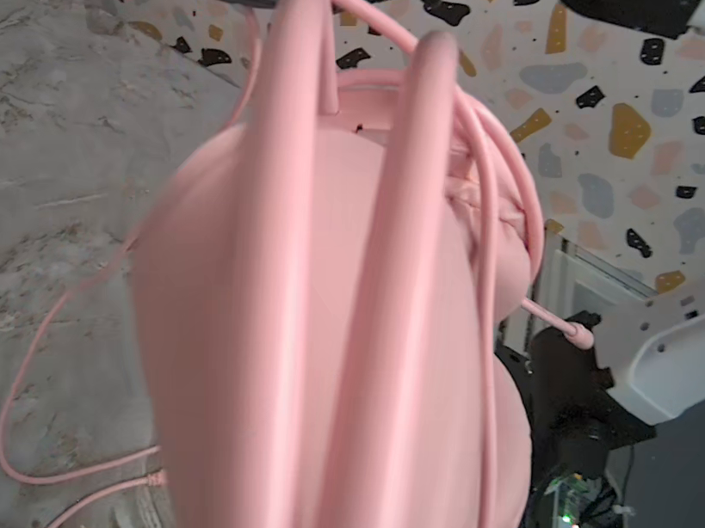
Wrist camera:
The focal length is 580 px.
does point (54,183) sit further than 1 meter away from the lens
no

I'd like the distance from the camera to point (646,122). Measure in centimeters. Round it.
67 centimeters

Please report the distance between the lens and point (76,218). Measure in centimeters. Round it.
51 centimeters

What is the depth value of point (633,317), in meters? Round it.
0.43 meters

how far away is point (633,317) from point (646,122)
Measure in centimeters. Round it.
33 centimeters

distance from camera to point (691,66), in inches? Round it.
25 inches

